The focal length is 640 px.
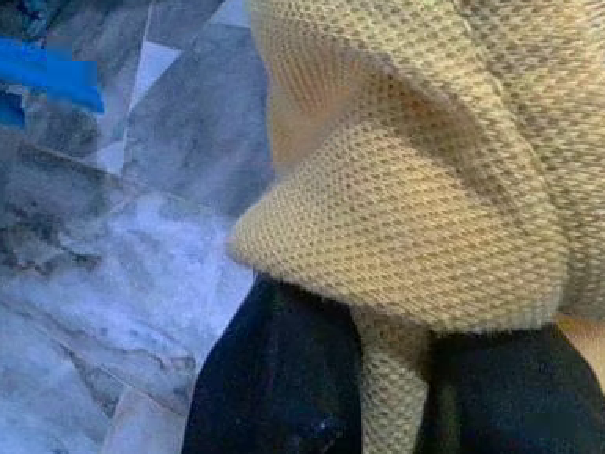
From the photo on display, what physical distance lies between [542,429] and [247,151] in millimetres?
937

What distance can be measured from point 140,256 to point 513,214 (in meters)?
1.022

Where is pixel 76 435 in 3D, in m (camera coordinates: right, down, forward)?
(-0.357, 0.329, 1.040)

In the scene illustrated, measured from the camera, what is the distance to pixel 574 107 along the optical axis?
0.059 m

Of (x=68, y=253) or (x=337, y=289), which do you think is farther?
(x=68, y=253)

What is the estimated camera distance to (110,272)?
1066 millimetres

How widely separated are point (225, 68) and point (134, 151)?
0.216m

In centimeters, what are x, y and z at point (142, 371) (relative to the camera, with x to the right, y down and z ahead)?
(-24.5, 22.0, 99.9)

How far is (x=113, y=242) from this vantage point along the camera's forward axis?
107.6 centimetres

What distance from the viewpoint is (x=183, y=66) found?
1.071 meters

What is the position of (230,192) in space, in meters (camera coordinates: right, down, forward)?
(-0.110, -0.054, 0.980)

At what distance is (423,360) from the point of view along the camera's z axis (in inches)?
2.65

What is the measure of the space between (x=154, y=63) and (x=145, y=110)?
0.087 meters

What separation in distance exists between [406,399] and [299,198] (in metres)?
0.024

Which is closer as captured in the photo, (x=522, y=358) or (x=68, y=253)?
(x=522, y=358)

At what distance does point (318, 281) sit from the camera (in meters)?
0.066

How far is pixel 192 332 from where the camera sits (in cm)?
96.8

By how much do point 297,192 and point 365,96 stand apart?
1.3 centimetres

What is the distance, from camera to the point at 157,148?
3.496 ft

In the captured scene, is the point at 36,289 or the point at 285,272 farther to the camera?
the point at 36,289

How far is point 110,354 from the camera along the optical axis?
1036 millimetres
